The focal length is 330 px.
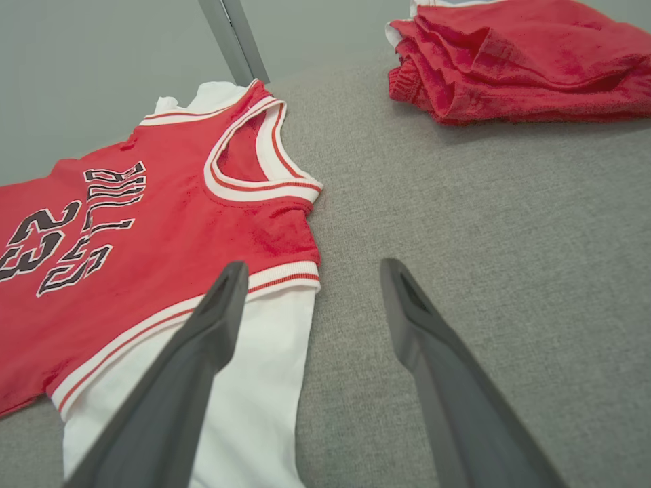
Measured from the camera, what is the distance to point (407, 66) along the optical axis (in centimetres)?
22.8

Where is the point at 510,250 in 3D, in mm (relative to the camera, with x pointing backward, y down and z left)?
(-166, 3, -89)

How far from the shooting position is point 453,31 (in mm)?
217

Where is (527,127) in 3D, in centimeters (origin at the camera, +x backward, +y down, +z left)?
(-21.2, -7.3, -12.5)

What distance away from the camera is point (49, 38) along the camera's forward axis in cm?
57.8

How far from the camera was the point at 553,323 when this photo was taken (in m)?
0.143

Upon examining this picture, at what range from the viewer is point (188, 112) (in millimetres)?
351

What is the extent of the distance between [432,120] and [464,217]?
3.68 inches

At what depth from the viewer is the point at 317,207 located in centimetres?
21.1

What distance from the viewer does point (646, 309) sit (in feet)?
0.455

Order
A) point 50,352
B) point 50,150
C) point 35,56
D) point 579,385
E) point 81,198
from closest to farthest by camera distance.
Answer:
point 579,385
point 50,352
point 81,198
point 35,56
point 50,150

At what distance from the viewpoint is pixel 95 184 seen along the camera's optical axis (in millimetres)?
287

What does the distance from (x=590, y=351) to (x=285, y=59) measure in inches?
27.97

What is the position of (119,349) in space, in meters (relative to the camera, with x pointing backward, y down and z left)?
(-0.160, 0.054, 0.104)

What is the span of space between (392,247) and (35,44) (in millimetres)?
818

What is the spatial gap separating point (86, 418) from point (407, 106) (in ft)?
0.940

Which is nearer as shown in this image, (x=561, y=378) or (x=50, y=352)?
(x=561, y=378)

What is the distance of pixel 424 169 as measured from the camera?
0.691ft

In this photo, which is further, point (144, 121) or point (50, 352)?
point (144, 121)

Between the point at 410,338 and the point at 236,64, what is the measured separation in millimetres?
729

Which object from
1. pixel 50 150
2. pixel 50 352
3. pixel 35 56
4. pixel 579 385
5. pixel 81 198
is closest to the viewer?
pixel 579 385

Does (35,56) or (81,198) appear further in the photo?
(35,56)

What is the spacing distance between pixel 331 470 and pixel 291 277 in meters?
0.084
